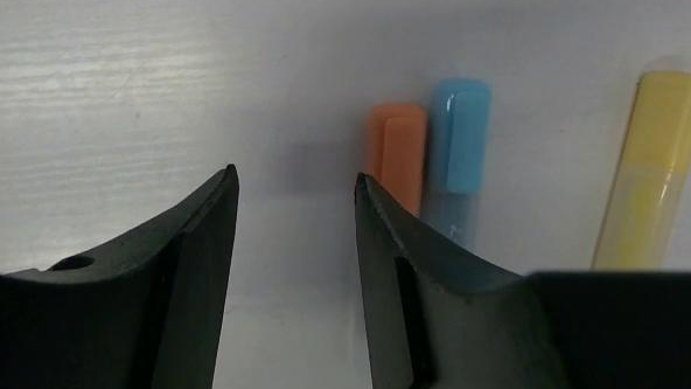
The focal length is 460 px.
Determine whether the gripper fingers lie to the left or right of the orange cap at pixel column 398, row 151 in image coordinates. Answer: left
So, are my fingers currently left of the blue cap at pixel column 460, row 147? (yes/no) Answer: yes
